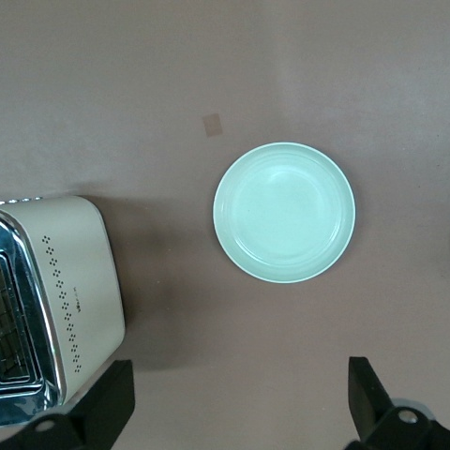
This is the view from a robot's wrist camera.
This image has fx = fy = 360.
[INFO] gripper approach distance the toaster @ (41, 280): 21.9 centimetres
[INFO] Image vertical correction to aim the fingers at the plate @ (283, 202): Up
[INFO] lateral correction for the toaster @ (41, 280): Left: 22.9 centimetres
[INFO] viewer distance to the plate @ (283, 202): 52.4 centimetres
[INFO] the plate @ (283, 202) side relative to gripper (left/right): Right
